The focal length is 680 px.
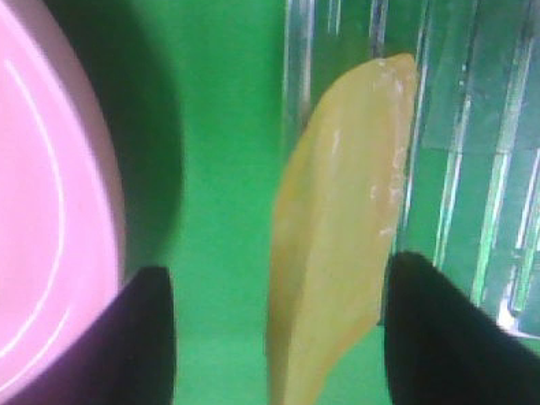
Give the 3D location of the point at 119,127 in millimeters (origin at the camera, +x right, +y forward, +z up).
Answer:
(-40, 179, 20)

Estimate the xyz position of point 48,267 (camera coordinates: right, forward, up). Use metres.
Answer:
(-0.063, 0.198, -0.018)

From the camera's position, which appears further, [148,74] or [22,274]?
[22,274]

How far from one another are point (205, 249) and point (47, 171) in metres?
0.049

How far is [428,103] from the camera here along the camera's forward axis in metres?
0.169

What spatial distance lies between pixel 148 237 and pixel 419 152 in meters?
0.079

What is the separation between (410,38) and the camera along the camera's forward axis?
160 millimetres

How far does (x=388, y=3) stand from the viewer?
0.512 feet

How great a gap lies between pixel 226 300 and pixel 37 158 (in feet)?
0.222

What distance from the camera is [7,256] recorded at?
20.0cm

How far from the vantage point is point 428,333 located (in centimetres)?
9.6

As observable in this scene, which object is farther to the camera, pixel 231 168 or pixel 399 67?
pixel 231 168

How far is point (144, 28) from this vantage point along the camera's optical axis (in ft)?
0.540

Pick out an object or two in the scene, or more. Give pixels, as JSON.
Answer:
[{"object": "cheese", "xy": [327, 267]}]

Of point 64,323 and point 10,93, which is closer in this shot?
point 10,93

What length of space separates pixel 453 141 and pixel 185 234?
0.078m

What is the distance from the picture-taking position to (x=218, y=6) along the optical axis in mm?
160

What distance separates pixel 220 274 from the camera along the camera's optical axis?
20.1cm
